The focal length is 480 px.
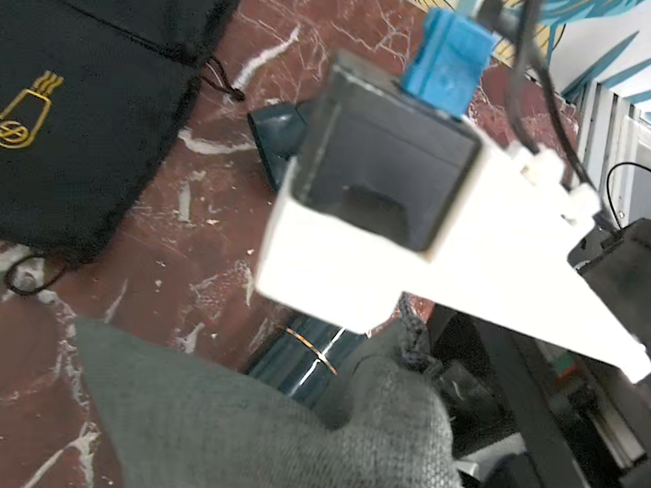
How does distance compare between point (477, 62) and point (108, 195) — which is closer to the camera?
point (477, 62)

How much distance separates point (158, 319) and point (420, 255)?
36.2 centimetres

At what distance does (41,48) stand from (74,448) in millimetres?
309

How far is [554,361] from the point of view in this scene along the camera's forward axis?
11.6 centimetres

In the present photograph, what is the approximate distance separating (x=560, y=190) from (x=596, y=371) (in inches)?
1.68

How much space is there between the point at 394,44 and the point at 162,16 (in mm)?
244

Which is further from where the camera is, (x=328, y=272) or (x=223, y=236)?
(x=223, y=236)

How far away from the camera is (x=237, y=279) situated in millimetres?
446

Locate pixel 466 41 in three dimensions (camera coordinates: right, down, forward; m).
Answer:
(0.027, -0.036, 0.089)

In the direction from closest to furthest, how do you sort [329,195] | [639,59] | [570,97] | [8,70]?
[329,195]
[8,70]
[639,59]
[570,97]

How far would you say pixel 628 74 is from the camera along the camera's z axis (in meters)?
0.61

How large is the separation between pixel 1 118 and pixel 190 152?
0.14 meters

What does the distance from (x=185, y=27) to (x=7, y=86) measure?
0.478ft

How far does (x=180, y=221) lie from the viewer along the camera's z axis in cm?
45.5

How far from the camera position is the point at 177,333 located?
421mm

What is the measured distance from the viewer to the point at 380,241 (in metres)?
0.09

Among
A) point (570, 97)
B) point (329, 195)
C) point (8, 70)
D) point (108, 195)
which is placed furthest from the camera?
point (570, 97)

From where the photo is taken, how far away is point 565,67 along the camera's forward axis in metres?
0.65

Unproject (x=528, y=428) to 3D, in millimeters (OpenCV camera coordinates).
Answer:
(50, 42, 109)

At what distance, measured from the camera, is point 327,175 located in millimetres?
89

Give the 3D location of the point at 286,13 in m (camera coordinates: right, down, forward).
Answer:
(-0.035, -0.236, 0.562)

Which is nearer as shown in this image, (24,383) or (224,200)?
(24,383)

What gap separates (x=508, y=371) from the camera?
0.12 metres
